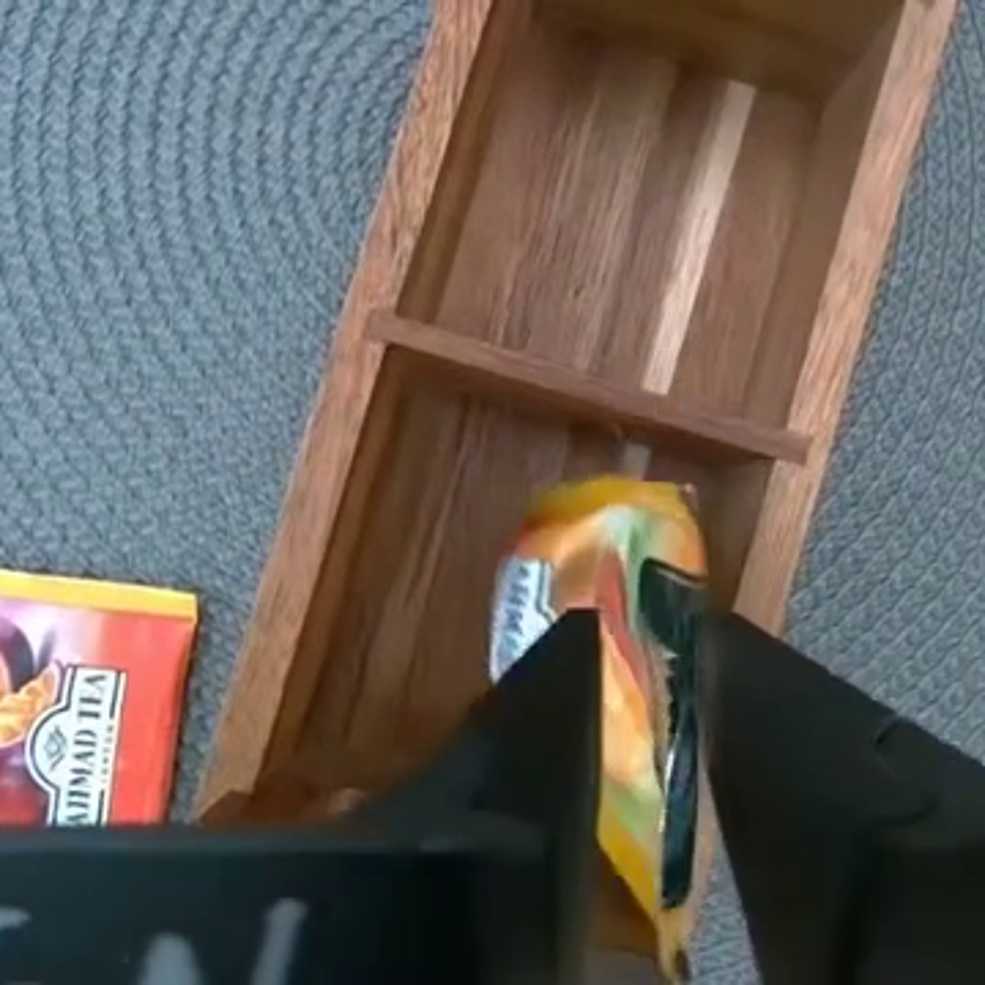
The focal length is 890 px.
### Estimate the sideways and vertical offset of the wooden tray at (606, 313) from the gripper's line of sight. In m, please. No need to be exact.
0.00 m to the left, 0.03 m up

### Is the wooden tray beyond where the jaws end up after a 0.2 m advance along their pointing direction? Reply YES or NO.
NO

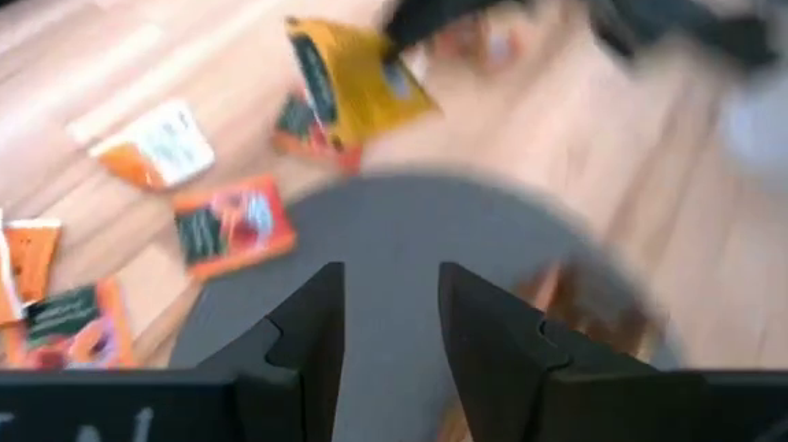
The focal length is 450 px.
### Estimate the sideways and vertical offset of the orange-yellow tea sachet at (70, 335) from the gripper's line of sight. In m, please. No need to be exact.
0.19 m to the left, 0.11 m down

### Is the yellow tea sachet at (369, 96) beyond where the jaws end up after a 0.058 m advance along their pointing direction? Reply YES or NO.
YES

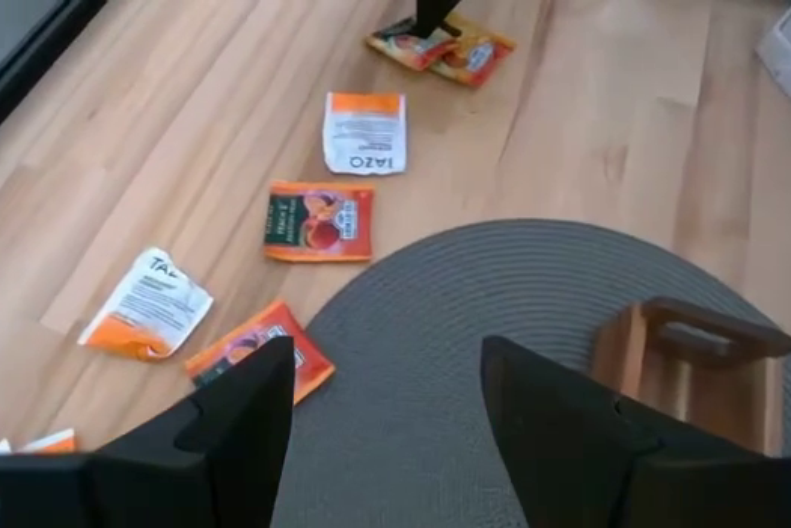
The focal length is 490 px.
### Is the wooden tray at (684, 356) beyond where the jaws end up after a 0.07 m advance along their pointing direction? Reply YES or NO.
YES

